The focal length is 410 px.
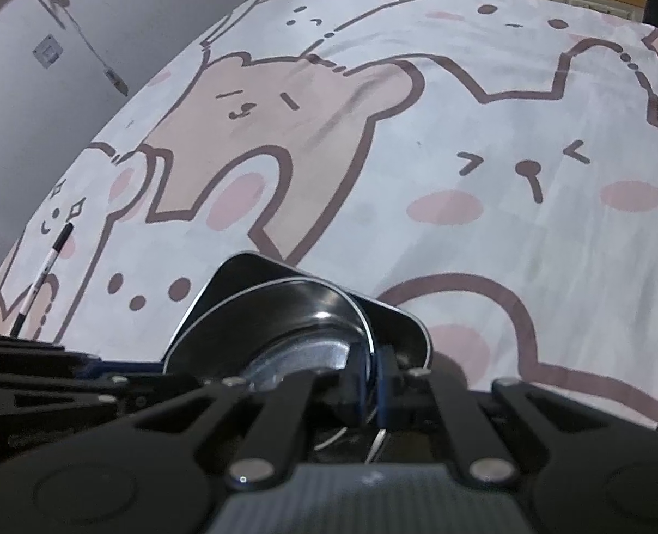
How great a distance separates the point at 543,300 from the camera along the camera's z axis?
0.214 meters

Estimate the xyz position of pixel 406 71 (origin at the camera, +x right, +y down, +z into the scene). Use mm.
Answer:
(72, -192, 359)

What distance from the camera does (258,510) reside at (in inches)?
1.93

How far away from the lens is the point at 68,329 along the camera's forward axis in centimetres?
33.2

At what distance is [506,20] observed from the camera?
1.195 ft

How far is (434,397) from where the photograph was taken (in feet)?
0.274

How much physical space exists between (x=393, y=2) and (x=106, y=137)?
1.448 ft

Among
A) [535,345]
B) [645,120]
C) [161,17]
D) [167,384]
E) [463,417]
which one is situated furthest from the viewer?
[161,17]

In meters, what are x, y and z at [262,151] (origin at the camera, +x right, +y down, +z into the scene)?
(-0.062, -0.105, 0.359)

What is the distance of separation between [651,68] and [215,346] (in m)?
0.451

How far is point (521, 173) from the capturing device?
0.262m

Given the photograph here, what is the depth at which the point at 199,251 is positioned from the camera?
1.050ft

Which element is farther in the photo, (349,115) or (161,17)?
(161,17)

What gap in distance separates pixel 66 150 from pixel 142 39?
309 mm

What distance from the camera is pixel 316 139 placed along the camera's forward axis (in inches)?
13.56

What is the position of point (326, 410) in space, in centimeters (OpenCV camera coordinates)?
(-0.1, 3.4, 9.3)

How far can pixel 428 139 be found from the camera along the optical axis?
0.305 m

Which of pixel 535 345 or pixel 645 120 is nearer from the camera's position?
pixel 535 345

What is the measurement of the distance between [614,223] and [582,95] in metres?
0.140

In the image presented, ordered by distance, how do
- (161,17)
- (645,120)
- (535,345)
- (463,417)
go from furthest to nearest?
(161,17) > (645,120) > (535,345) > (463,417)

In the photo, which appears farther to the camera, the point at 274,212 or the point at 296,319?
the point at 274,212

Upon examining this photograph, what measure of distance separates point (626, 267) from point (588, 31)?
0.988ft

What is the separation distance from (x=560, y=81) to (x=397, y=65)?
0.161 metres
